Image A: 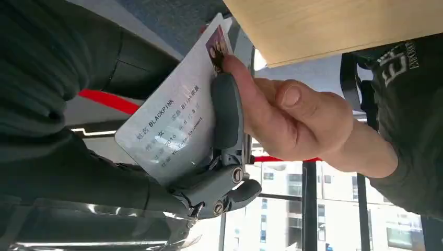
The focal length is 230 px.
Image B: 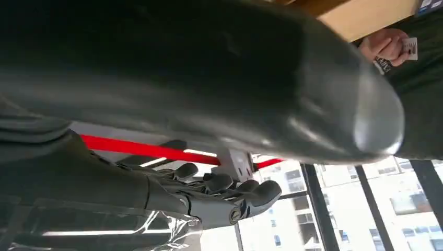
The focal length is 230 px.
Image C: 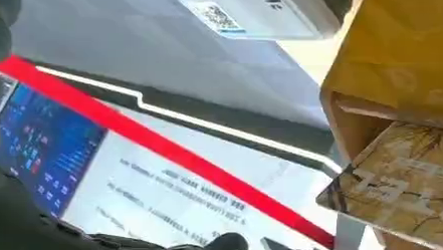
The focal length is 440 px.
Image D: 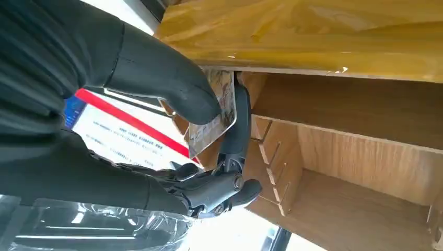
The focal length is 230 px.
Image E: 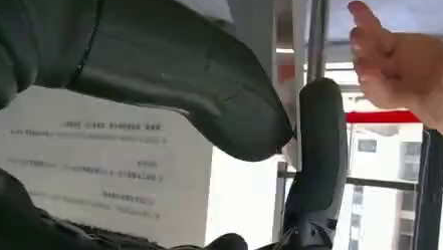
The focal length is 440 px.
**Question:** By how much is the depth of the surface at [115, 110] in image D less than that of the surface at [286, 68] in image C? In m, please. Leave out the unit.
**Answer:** 1.72

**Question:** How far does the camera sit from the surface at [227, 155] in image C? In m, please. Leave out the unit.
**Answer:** 3.71

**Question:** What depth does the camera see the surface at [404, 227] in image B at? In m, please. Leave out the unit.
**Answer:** 2.59

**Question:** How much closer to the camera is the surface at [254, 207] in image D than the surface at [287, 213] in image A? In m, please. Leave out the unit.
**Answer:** 2.84

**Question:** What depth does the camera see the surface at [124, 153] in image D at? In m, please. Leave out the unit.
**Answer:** 3.48

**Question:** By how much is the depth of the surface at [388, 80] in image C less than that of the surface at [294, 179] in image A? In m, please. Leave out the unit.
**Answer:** 3.07

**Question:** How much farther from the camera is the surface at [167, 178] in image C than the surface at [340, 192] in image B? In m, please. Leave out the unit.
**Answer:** 1.06

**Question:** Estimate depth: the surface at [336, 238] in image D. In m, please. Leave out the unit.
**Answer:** 0.22

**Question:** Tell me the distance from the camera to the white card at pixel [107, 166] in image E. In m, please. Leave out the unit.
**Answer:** 3.64

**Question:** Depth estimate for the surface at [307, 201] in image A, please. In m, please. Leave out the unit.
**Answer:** 2.92

